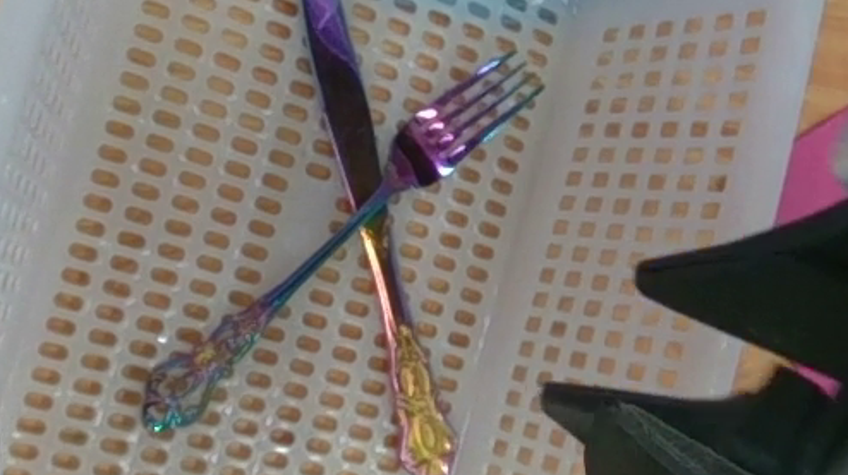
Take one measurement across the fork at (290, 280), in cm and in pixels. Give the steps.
True size ≈ 21.8 cm
Edges: (143, 421), (520, 64)
Size in pixels = √((520 - 143)² + (421 - 64)²) = 519 px
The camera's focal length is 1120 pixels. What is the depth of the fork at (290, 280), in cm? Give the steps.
Distance from the camera = focal length · true size / size in pixels = 1120 · 21.8 / 519 = 47.0 cm
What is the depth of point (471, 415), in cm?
46.9
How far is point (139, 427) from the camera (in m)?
0.43
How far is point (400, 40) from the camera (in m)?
0.46
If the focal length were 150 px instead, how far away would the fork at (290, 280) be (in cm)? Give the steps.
Distance from the camera = focal length · true size / size in pixels = 150 · 21.8 / 519 = 6.3 cm
